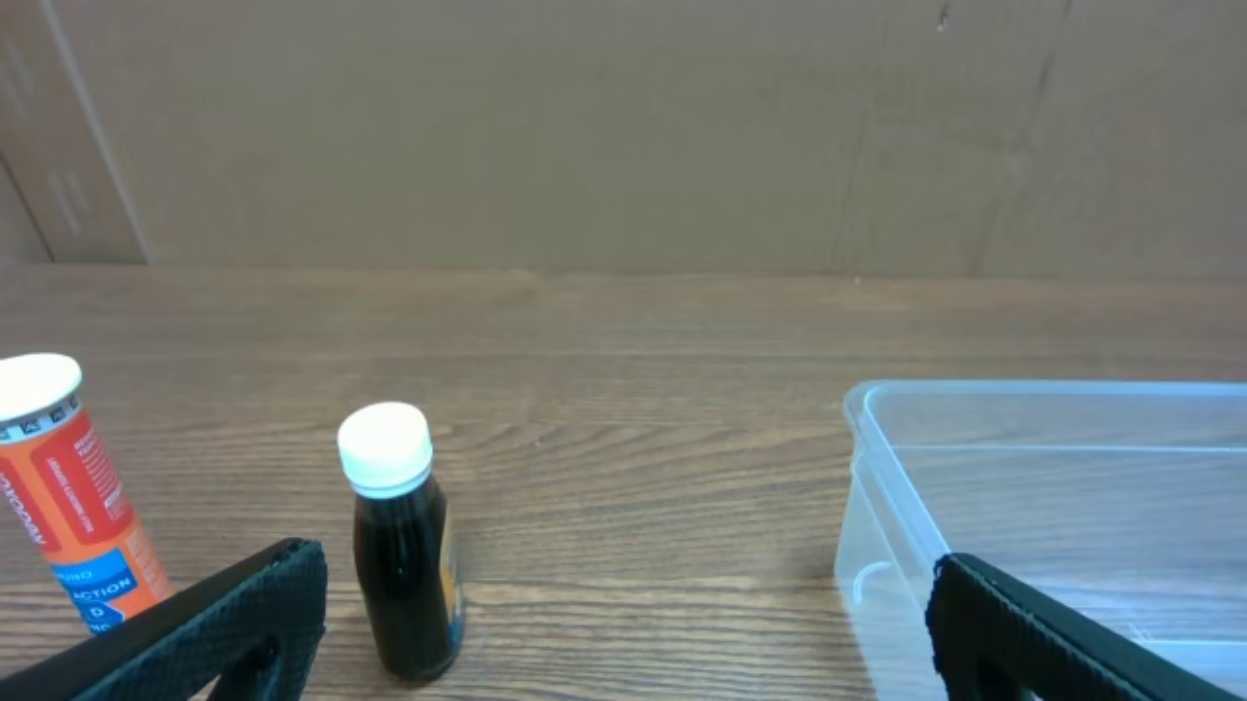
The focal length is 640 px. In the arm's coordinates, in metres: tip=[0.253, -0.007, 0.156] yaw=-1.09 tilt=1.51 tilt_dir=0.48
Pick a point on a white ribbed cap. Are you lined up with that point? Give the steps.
White ribbed cap: pixel (382, 435)
Where the gripper would land, going straight down: below the picture
Error right in the picture ≈ -0.080 m
Error up in the picture ≈ 0.105 m
Picture right, in the arm's axes = (cos(yaw), sin(yaw)) = (cos(-1.09), sin(-1.09)) = (0.462, -0.887)
Picture up, in the arm's axes = (-sin(yaw), cos(yaw)) = (0.887, 0.462)
Move = error right * picture right + error up * picture up = -0.080 * (0.462, -0.887) + 0.105 * (0.887, 0.462) = (0.056, 0.119) m
Target = tip + move = (0.253, -0.007) + (0.056, 0.119) = (0.309, 0.112) m
Distance to move = sqrt(0.056^2 + 0.119^2) = 0.132 m
Lined up (within 0.02 m)? 0.132 >= 0.02, so no
